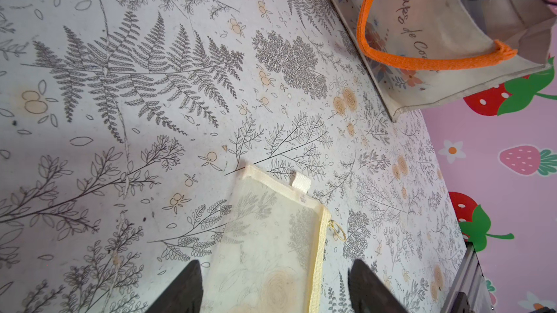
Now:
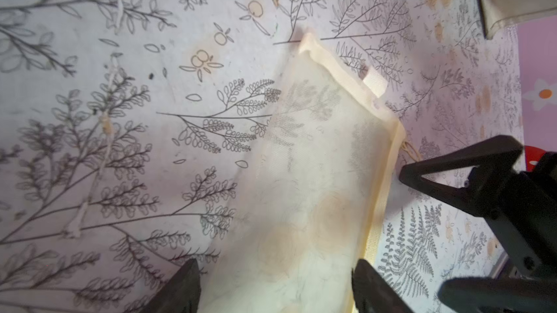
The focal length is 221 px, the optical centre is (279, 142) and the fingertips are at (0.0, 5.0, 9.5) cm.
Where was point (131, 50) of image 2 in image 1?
[132, 206]
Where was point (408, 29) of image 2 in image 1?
[325, 135]
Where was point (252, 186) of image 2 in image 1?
[213, 279]
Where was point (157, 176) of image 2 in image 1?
[146, 287]
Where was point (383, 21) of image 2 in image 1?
[305, 135]
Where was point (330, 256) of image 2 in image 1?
out of view
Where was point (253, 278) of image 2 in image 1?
out of view
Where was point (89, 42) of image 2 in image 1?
[108, 208]
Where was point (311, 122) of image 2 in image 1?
[255, 221]
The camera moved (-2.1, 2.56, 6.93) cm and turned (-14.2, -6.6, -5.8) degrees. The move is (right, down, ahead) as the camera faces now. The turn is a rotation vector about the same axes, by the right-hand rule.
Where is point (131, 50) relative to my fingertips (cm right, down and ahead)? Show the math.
Match in image 1: (132, 206)
Lens distortion: small, but non-square pixels can throw off triangulation
Depth ~ 8.4 cm
Right of the camera ~ -5.7 cm
Down from the camera ~ -3.3 cm
From the fingertips = (right, down, depth) - fingertips = (-5.7, -3.3, 8.4) - (0.0, 5.0, 9.5) = (-5.7, -8.3, -1.1) cm
Would closing now pinch that exact spot? no
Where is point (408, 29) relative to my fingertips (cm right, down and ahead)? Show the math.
Match in image 1: (325, 135)
Lens distortion: small, but non-square pixels can throw off triangulation
Depth ~ 20.2 cm
Right of the camera ~ 11.8 cm
Down from the camera ~ -9.7 cm
From the fingertips = (right, down, depth) - fingertips = (11.8, -9.7, 20.2) - (0.0, 5.0, 9.5) = (11.8, -14.7, 10.7) cm
Would closing now pinch that exact spot? no
